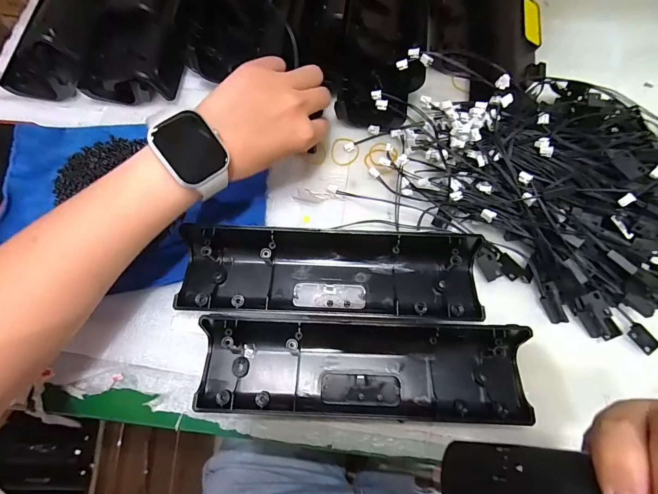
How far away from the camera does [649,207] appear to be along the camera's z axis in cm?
29.0

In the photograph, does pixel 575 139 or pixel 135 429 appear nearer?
pixel 575 139

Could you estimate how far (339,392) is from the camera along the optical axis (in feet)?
0.92

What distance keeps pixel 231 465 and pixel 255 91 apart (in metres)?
0.43

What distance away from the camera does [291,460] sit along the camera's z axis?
44.3 cm

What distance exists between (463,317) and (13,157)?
0.43 meters

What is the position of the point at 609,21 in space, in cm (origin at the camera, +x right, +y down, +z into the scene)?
(32.5, -26.1, 41.3)

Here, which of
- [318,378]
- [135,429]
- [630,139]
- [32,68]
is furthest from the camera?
[135,429]

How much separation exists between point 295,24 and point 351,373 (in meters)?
0.30

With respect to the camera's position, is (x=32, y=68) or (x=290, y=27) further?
(x=32, y=68)

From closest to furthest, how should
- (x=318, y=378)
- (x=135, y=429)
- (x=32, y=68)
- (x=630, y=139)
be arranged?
(x=318, y=378)
(x=630, y=139)
(x=32, y=68)
(x=135, y=429)

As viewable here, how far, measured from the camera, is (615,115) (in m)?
0.33

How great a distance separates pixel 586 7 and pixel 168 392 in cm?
60.4

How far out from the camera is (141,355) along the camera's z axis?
0.29 meters

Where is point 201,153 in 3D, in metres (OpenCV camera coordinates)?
(-0.085, -0.062, 0.238)

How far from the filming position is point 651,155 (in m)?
0.30

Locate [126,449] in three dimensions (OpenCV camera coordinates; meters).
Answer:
(-0.310, 0.309, 0.547)

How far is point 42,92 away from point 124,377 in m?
0.31

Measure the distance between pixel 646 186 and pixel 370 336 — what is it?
0.891 ft

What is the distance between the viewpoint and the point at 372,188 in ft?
1.13

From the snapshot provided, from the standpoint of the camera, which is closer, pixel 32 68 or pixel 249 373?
pixel 249 373

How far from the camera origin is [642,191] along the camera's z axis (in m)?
0.29

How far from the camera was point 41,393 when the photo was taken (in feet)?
0.95
